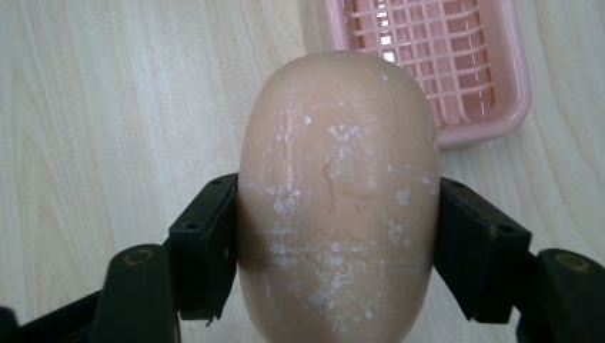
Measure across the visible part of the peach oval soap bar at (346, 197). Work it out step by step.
True size ≈ 4.8 cm
Opposite edges: (239, 197), (437, 197)
Size in the image = 437 - 239 = 198 px
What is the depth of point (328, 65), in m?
0.07
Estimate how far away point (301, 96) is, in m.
0.07
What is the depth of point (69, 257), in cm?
17.7
